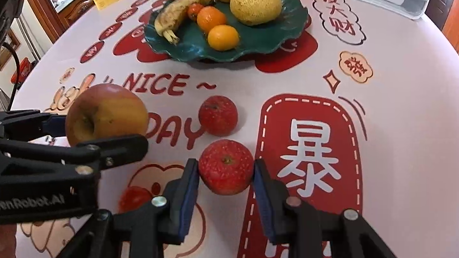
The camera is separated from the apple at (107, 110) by 111 millimetres.
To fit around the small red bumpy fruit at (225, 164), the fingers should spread 32 millimetres.
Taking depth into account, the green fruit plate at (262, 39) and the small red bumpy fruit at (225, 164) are 170 millimetres apart.
